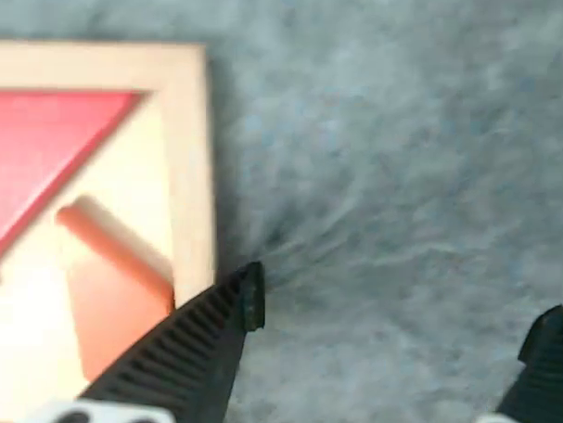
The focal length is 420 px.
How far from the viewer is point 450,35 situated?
10.2cm

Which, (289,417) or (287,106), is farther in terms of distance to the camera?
(289,417)

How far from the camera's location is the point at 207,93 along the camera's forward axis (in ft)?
0.343

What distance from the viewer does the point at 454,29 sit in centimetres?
10.1

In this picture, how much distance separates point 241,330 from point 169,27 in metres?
0.077

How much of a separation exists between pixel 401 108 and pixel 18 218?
0.329 feet

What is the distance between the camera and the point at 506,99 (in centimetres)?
10.7

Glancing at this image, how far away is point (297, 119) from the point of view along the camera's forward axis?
0.351 ft

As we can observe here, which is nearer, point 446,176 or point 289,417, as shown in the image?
point 446,176

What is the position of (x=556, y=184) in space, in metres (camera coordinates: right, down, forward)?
(0.075, -0.008, 0.114)

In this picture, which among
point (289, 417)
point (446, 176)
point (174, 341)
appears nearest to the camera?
point (174, 341)

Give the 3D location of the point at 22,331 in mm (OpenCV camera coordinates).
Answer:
(-74, 35, 122)

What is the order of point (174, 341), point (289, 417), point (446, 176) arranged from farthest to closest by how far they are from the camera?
point (289, 417), point (446, 176), point (174, 341)

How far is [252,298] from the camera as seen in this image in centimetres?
10.9

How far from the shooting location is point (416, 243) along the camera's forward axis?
4.64 inches

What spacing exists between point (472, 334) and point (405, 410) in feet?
0.110

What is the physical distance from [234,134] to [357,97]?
3.3 centimetres

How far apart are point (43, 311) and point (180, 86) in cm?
7.6

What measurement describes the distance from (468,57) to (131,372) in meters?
0.105

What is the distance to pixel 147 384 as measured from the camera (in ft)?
0.267

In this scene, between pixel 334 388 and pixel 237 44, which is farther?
pixel 334 388

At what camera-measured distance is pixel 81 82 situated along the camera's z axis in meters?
0.094

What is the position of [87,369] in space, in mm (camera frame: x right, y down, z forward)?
(-54, 44, 117)
